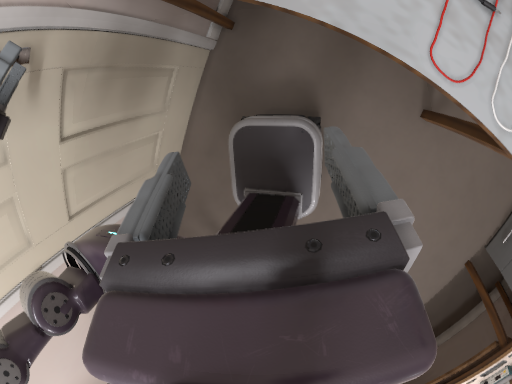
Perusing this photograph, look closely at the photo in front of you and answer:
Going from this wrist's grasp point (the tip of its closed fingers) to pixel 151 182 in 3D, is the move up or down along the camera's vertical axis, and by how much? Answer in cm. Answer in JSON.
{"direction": "down", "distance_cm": 1.8}

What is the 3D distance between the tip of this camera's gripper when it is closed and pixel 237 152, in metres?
0.86

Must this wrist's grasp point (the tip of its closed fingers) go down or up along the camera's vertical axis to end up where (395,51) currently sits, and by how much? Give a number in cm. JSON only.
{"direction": "up", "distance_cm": 17.7}

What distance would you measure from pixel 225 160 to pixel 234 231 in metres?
0.64

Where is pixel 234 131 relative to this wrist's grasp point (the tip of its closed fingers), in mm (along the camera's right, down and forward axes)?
(-89, -233, 810)

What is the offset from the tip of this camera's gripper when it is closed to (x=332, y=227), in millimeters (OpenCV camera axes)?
(24, 34, -87)

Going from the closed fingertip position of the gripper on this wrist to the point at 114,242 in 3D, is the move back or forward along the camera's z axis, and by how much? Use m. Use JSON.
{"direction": "back", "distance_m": 0.065}

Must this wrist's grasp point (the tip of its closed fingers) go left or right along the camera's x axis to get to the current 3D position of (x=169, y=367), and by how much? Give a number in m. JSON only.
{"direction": "left", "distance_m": 0.017}

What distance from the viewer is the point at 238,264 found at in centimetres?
6.1

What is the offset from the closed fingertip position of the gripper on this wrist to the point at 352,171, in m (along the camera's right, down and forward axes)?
(0.046, 0.014, -0.052)

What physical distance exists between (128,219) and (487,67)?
1.575ft

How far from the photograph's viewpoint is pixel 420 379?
123.3cm

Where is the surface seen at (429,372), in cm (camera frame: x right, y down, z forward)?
(153.9, 160.1, 119.8)

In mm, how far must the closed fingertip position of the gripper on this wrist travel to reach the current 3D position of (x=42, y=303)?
390

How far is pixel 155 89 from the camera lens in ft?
2.82

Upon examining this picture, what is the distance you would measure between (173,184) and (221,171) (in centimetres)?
123.0

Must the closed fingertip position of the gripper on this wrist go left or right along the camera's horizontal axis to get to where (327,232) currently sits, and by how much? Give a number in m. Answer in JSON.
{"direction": "right", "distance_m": 0.023}

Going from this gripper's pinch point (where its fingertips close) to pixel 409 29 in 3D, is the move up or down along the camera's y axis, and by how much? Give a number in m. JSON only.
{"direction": "up", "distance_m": 0.210}

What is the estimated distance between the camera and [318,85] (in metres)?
1.00

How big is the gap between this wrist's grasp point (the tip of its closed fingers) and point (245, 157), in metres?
0.85
